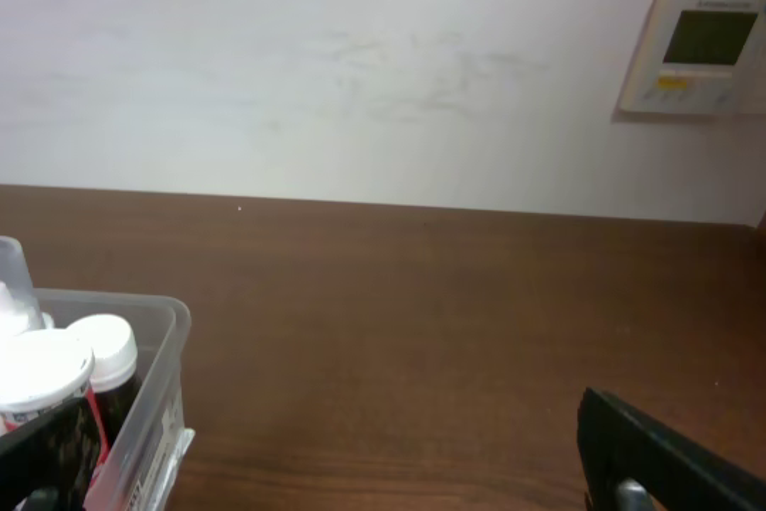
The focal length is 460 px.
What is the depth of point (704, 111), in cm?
55.2
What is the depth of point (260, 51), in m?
0.551
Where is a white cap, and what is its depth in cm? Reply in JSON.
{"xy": [104, 332], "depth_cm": 19.7}
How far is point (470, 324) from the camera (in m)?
0.405
